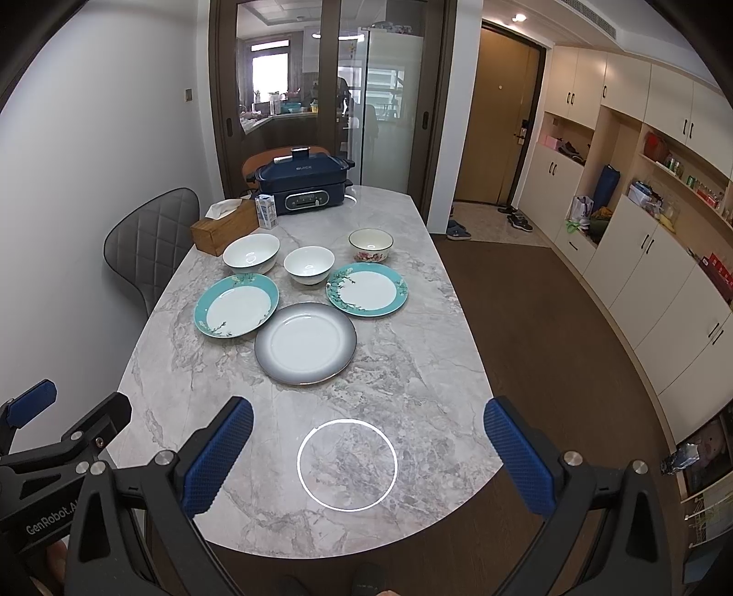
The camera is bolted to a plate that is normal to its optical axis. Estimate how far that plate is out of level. 47°
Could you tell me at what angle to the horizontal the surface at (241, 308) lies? 1°
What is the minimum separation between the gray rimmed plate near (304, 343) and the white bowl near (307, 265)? 5 cm
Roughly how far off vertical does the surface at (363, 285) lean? 89°
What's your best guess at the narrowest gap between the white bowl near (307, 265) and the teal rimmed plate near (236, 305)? 4 cm
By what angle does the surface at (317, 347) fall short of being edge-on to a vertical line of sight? 86°
